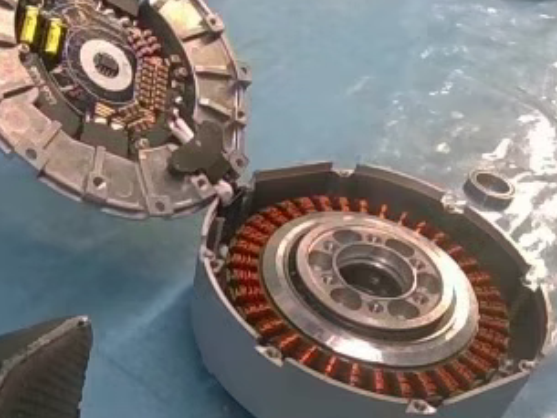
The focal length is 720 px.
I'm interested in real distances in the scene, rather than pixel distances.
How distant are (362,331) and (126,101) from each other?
89 millimetres

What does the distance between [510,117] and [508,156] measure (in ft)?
0.135

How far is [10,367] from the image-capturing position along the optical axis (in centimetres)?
7.6

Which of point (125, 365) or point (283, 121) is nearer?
point (125, 365)

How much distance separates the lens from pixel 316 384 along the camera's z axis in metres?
0.154

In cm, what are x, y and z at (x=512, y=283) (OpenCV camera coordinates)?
(6.6, 2.1, 20.3)

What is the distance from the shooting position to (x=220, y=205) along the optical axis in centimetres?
19.7

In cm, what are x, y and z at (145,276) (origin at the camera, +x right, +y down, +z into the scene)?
(-4.0, 2.1, 21.3)

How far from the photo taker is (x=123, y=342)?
0.625 feet

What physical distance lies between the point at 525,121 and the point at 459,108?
0.034 m

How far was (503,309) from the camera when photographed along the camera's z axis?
197mm

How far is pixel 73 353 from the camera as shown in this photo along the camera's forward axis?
0.095 metres

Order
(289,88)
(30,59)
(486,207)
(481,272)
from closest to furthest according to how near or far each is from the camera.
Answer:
1. (30,59)
2. (481,272)
3. (486,207)
4. (289,88)

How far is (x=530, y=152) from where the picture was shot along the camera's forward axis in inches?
13.22

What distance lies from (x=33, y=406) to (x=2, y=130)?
0.098m

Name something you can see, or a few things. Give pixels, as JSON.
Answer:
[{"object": "small metal ring", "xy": [495, 188]}]

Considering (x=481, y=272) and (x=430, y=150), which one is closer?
(x=481, y=272)

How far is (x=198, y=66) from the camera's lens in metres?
0.215
